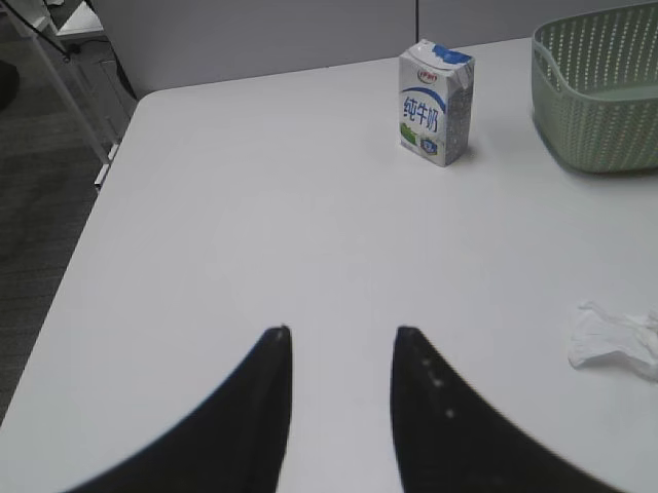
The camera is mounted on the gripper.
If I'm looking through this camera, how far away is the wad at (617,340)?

The camera is 360 mm from the wad at (617,340).

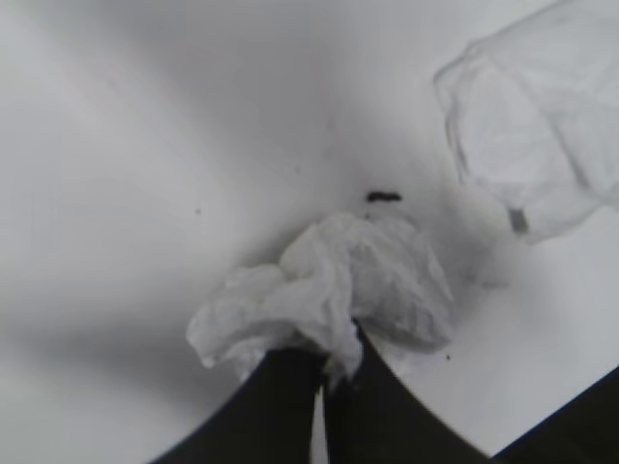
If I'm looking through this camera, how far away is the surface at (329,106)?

The camera is 127 mm from the surface at (329,106).

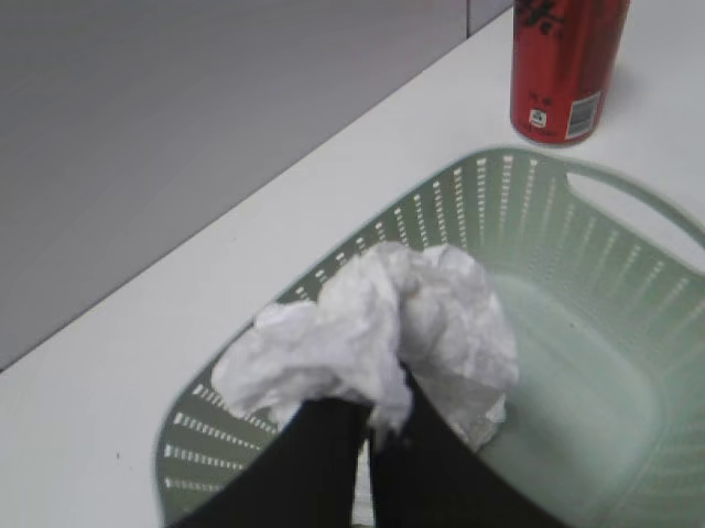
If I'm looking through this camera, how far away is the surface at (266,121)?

The camera is 353 mm from the surface at (266,121).

